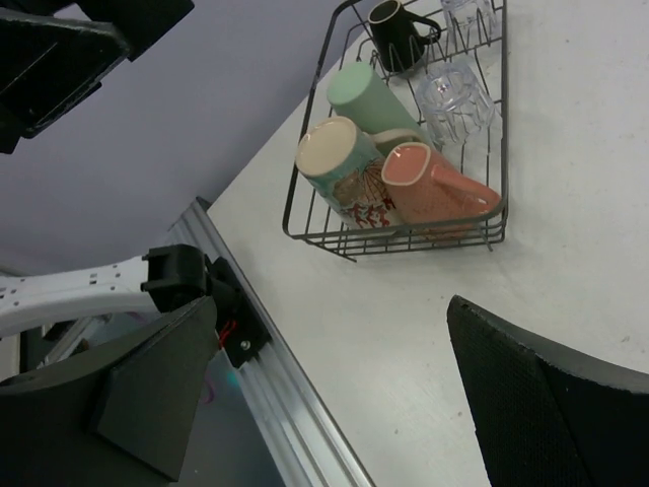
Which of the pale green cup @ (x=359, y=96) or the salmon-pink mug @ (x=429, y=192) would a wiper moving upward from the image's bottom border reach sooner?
the salmon-pink mug
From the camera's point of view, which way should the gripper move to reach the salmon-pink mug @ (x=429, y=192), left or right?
right
